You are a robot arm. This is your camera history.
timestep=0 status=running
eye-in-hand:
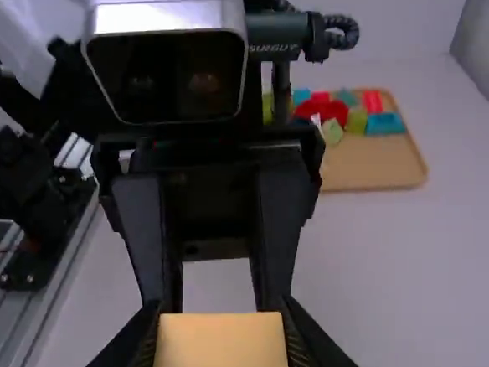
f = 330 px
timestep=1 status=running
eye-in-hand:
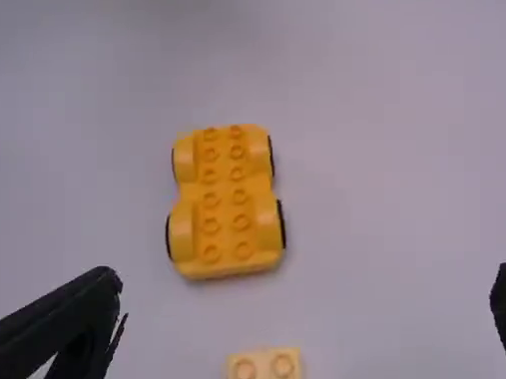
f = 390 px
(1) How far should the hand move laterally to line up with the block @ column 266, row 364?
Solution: Left 2 cm.
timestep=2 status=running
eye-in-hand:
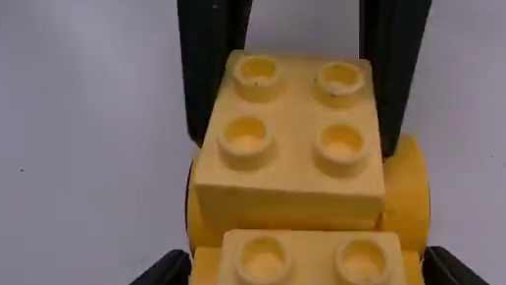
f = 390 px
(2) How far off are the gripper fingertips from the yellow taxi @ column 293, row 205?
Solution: 3 cm.
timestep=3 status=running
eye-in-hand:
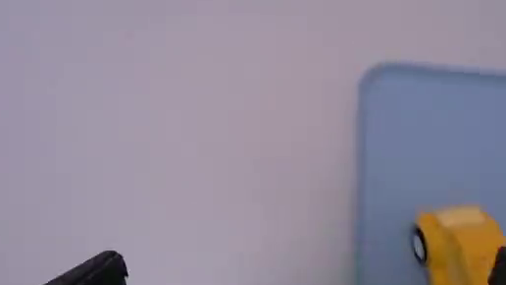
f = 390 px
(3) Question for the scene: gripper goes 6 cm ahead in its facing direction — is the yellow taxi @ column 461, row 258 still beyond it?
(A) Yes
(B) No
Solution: (A)
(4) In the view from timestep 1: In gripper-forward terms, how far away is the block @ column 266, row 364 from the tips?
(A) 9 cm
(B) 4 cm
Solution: (B)
